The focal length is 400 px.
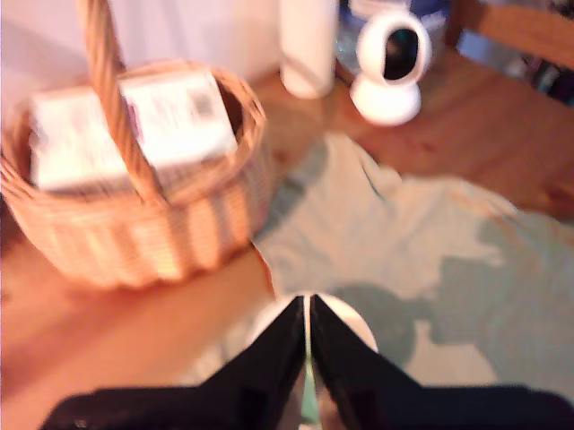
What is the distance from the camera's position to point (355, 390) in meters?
0.070

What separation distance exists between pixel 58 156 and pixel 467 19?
67.3 cm

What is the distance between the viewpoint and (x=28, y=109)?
1.088ft

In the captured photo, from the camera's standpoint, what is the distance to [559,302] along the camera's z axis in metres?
0.345

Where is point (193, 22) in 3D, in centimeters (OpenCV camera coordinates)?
(-11.3, -23.1, 47.9)

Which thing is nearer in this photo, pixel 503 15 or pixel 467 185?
pixel 467 185

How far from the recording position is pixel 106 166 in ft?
0.985

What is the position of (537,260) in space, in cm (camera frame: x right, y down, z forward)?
(22.4, 3.8, 36.8)

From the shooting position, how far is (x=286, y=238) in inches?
15.56

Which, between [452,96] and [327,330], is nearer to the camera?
[327,330]

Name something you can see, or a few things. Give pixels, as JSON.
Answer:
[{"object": "green capsule", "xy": [308, 400]}]

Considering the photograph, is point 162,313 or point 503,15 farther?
point 503,15

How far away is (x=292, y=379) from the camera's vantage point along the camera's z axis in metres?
0.092

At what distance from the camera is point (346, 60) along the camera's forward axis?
1.778 ft

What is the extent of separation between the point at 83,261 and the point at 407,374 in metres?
0.264

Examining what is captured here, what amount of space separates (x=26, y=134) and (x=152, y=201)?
13.6cm

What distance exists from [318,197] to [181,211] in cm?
17.1

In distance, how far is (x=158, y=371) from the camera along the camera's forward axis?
324 mm
